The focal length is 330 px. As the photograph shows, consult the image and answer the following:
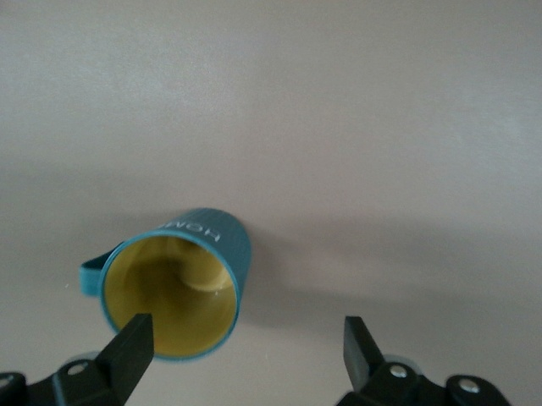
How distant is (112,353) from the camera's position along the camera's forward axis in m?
0.116

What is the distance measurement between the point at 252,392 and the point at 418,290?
0.585 feet

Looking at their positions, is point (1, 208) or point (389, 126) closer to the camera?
point (389, 126)

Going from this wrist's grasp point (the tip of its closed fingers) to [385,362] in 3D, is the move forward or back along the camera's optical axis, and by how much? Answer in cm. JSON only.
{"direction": "back", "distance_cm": 5.2}

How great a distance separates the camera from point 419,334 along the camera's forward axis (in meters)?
0.286

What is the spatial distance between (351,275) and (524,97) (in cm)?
19.4

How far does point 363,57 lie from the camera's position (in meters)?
0.252

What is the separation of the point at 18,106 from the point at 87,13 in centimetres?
9.7

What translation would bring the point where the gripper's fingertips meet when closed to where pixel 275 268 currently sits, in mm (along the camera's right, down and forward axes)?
(13, -4, 120)

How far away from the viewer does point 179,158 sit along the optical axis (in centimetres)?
27.2

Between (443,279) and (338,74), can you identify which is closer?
(338,74)

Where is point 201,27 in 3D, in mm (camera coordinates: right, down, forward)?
(-56, -138, 254)

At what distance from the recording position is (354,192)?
269 millimetres

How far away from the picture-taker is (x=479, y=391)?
0.301 ft

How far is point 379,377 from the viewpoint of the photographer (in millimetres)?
102

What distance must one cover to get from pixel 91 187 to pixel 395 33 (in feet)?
0.909

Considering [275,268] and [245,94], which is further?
[275,268]

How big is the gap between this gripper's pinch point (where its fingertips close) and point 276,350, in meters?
0.151

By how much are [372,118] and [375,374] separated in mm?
203

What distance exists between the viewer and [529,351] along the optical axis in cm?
28.4

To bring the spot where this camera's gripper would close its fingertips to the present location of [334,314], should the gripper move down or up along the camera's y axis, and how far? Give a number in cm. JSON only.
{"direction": "down", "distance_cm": 3.7}

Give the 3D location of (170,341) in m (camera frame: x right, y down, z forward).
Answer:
(-0.068, 0.091, 0.216)

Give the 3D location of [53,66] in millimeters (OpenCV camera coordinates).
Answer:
(-179, -113, 265)

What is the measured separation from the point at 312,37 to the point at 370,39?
0.044 metres

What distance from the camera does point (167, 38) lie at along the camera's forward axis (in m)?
0.257
